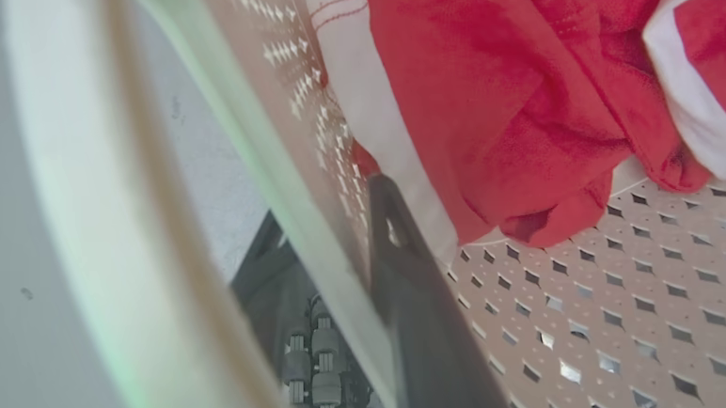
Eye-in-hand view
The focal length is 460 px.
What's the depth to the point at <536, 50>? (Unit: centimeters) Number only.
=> 16.9
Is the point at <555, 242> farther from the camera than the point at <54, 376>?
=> no
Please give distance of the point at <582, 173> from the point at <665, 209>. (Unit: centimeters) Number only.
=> 5.2
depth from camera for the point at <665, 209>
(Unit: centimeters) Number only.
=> 21.6
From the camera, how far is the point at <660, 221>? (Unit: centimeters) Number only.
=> 21.3
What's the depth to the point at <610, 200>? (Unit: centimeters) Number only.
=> 22.9
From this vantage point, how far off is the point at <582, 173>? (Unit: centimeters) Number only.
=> 19.8
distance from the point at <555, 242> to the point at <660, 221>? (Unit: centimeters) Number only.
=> 4.6
